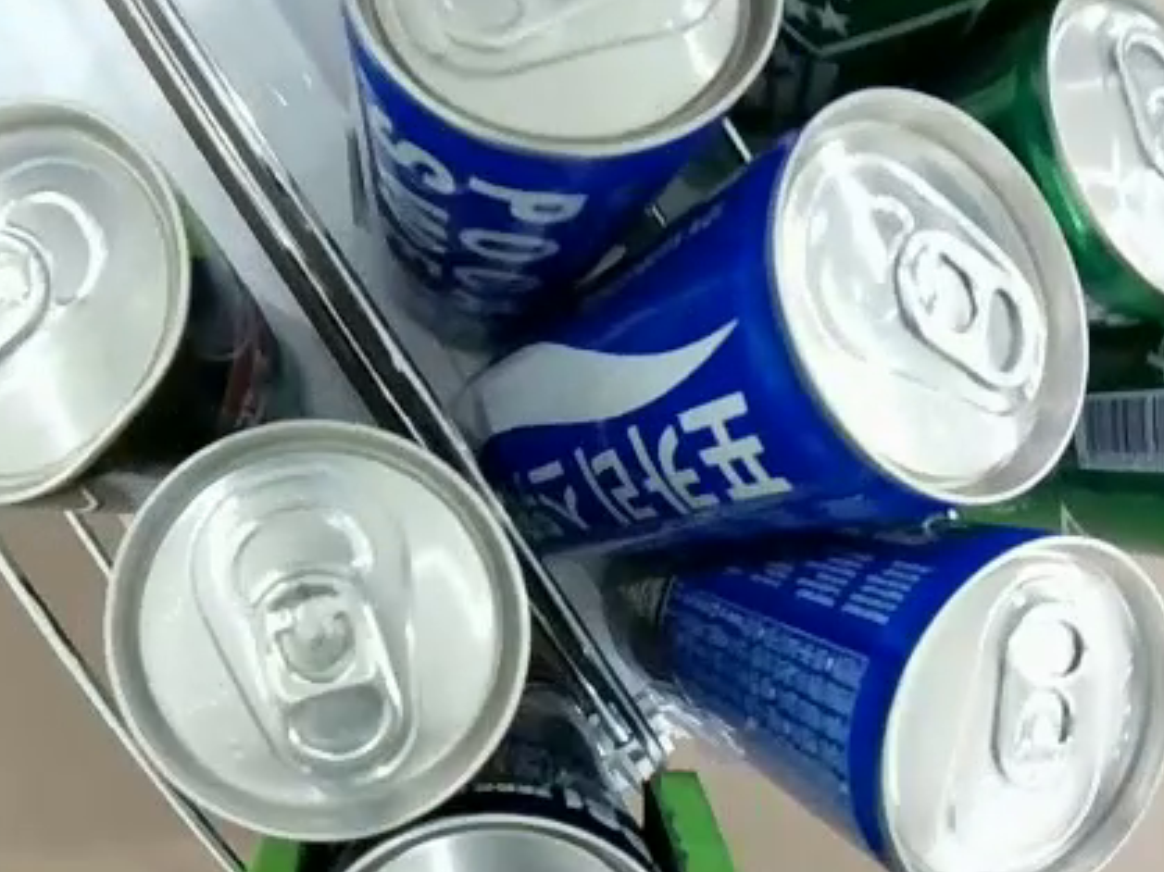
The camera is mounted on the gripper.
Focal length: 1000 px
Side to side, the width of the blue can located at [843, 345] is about 5 cm.
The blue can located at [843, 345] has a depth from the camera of 11 cm.
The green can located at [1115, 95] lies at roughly 11 cm from the camera.
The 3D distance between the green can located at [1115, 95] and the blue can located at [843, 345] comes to 6 cm.
